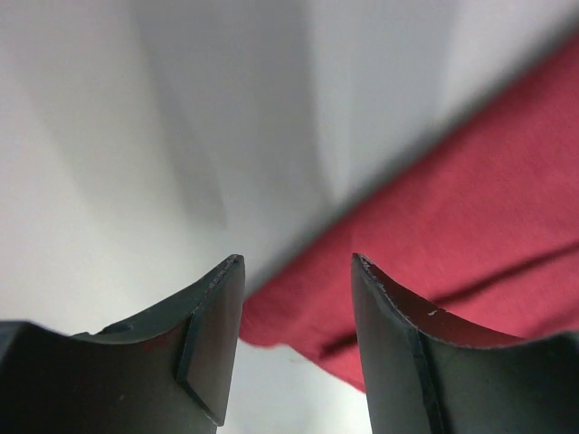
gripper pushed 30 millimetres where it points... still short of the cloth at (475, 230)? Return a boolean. false
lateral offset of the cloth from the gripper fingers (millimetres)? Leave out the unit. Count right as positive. 77
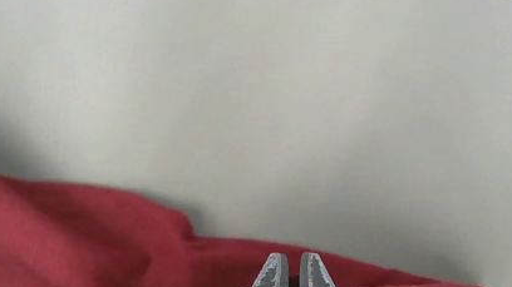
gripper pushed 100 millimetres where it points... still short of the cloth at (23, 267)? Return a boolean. false
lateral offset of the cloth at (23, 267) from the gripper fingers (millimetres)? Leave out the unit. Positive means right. -153
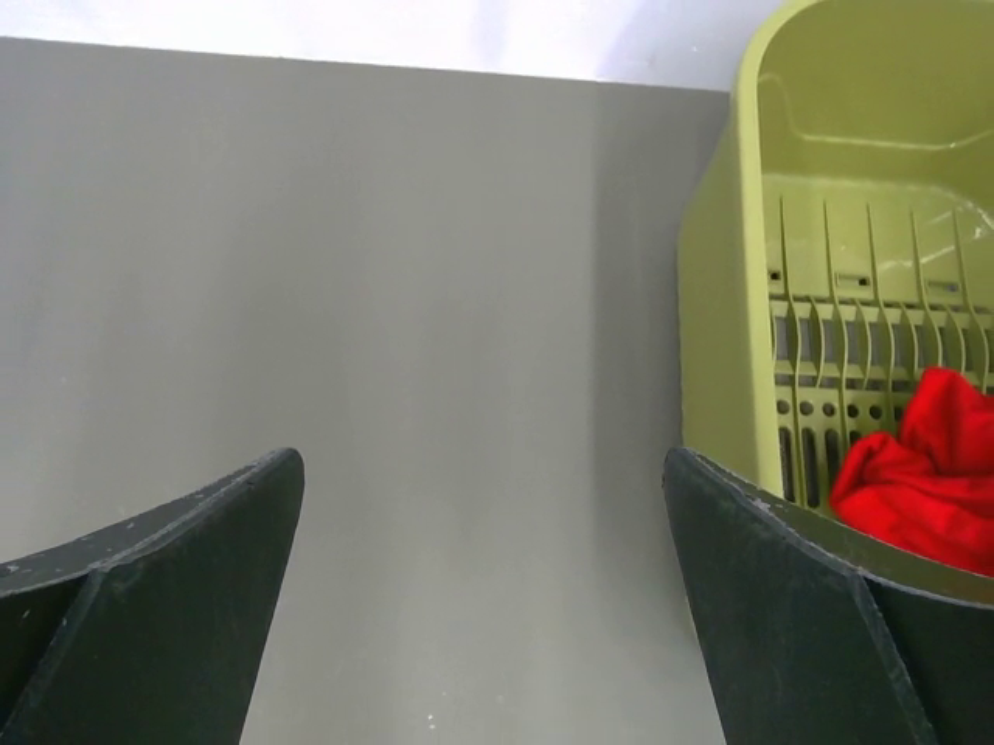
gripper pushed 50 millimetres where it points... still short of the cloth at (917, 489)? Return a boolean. true
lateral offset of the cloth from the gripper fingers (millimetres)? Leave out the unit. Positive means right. 226
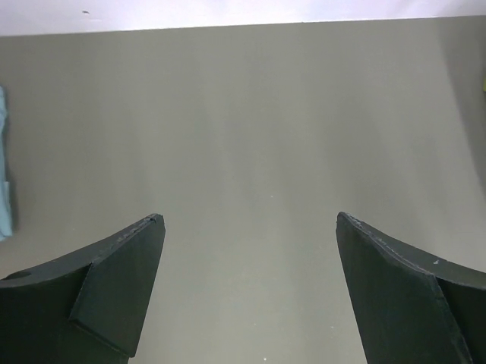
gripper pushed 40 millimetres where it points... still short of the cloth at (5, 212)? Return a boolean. true
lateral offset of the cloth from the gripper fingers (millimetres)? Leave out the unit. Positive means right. -277
